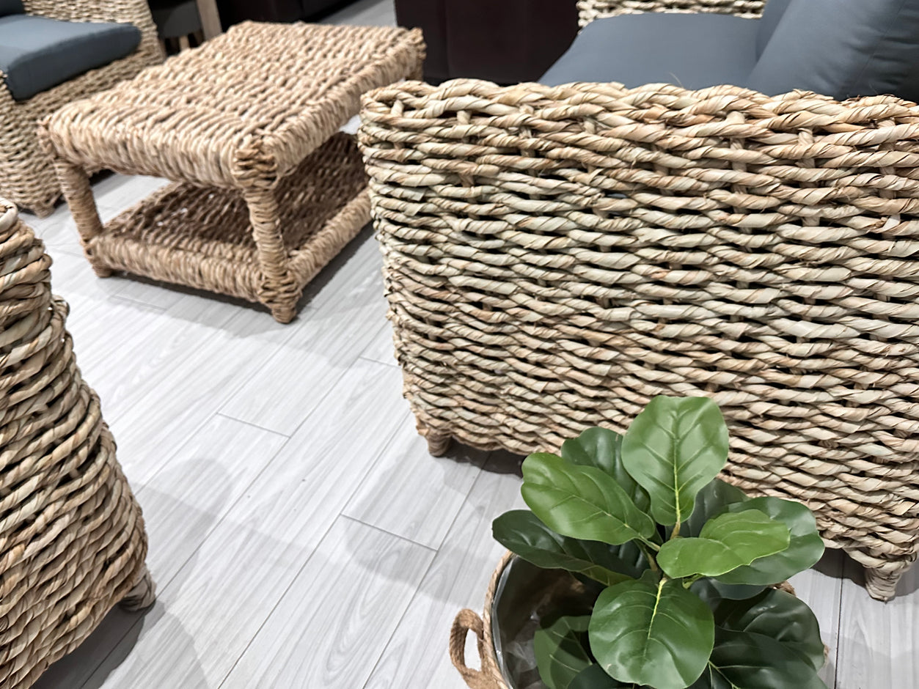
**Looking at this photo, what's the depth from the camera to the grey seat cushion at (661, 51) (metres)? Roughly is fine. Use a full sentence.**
In this image, the depth of the grey seat cushion at (661, 51) is roughly 2.0 metres.

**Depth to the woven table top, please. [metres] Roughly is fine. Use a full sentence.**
The camera's distance to the woven table top comes out to 2.4 metres.

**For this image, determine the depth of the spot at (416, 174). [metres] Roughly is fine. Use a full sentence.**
The spot at (416, 174) sits 1.6 metres from the camera.

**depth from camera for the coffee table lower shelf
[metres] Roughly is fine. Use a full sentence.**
The camera sees the coffee table lower shelf at a depth of 2.6 metres.

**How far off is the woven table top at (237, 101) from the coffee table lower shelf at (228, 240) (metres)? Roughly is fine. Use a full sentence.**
The estimated distance from the woven table top at (237, 101) to the coffee table lower shelf at (228, 240) is 0.4 metres.

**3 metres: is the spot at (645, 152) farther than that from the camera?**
No.

